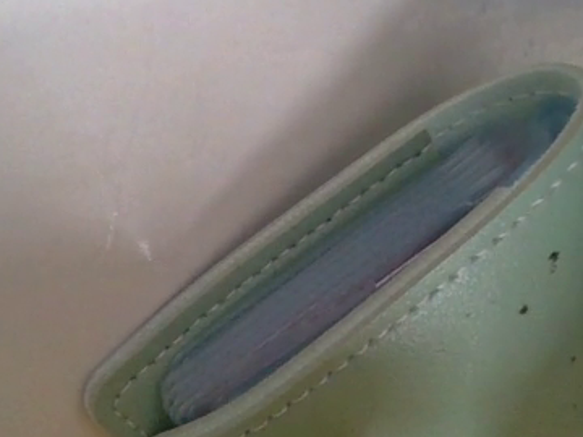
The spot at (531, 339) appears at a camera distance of 87 millimetres.
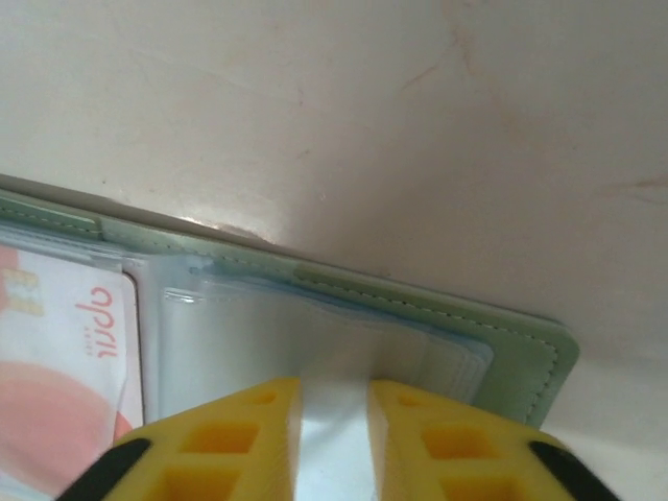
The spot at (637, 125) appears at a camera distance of 65 millimetres.
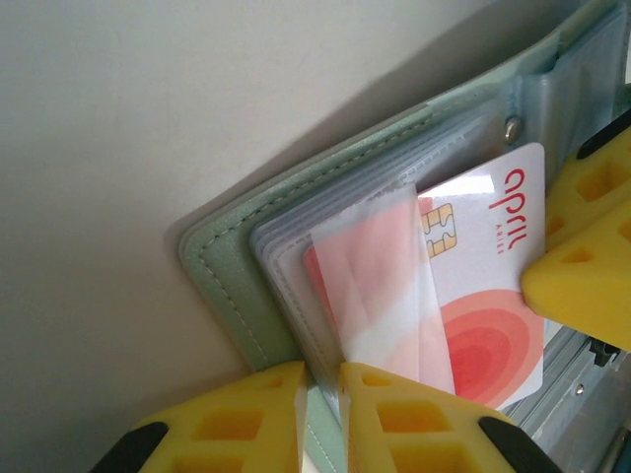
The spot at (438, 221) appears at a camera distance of 83 millimetres.
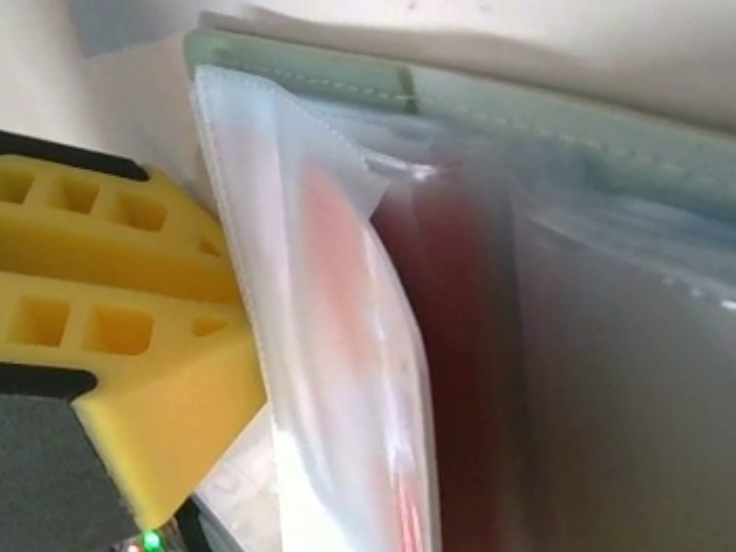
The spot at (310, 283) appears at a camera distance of 121 millimetres.
